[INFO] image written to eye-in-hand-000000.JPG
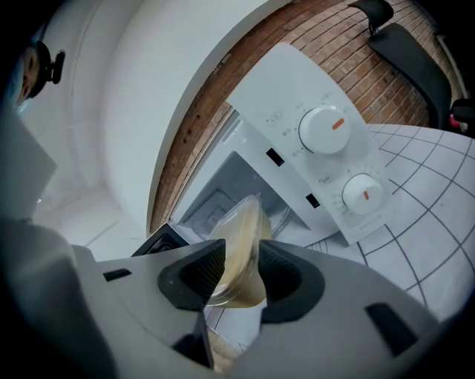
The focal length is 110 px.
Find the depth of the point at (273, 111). Around 82 mm.
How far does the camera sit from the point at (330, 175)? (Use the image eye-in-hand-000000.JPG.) Around 88 mm.
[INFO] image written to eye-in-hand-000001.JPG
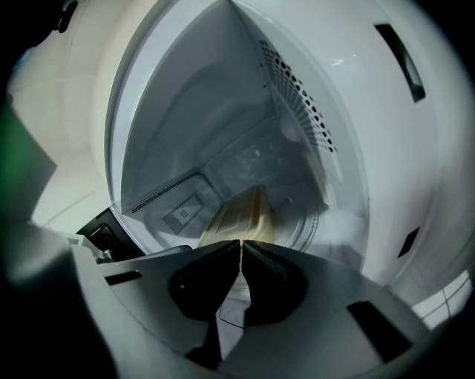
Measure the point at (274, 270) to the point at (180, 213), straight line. Around 283 mm.
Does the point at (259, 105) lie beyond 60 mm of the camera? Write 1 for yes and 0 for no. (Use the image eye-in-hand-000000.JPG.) 1
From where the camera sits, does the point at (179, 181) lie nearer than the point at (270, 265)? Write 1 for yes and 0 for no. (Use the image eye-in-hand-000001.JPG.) 0
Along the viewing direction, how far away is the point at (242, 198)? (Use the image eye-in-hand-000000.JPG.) Around 513 mm.
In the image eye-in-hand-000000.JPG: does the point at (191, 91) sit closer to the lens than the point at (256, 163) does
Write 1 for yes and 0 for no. 0
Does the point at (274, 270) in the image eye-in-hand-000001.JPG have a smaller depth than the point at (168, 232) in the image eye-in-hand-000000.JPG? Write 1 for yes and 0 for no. 1
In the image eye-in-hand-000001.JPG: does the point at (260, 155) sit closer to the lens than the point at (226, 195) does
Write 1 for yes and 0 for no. 1
